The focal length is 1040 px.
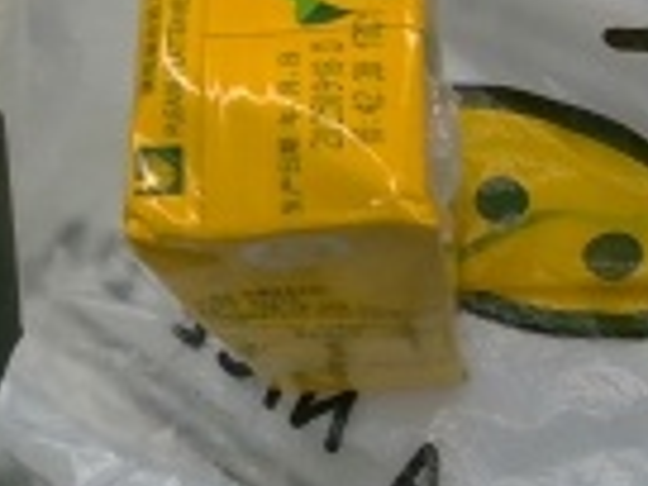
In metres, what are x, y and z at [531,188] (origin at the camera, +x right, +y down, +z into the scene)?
(0.047, -0.013, 0.236)

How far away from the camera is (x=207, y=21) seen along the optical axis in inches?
5.37

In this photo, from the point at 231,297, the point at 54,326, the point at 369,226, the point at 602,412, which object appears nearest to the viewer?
the point at 369,226

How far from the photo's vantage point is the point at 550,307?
0.228 metres

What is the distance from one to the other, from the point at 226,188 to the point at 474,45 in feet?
0.429

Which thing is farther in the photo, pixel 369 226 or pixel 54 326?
pixel 54 326

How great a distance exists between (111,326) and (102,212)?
0.028m

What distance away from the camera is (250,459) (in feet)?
0.742

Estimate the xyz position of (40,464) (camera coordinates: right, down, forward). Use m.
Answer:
(-0.063, 0.048, 0.232)

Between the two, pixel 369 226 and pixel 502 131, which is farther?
pixel 502 131

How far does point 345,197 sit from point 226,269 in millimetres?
22

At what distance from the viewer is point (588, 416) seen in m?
0.219

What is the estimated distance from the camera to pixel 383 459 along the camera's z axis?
0.222 m

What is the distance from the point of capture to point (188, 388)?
23.3 cm

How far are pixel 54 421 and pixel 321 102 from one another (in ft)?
0.436

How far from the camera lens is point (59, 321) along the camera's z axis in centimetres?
24.1

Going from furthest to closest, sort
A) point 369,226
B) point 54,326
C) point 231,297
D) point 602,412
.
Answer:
point 54,326 > point 602,412 > point 231,297 > point 369,226

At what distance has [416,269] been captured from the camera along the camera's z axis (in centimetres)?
14.2

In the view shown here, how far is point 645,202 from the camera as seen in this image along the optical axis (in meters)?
0.228

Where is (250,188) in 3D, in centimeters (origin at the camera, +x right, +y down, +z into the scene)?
(-0.9, -0.7, 13.0)

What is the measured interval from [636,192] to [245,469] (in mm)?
104
